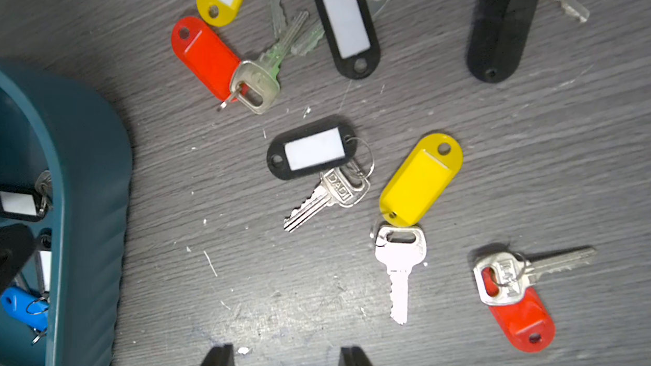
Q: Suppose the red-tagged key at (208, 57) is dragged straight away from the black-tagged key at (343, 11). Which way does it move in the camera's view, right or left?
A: left
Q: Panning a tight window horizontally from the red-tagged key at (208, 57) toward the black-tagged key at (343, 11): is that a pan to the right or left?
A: right
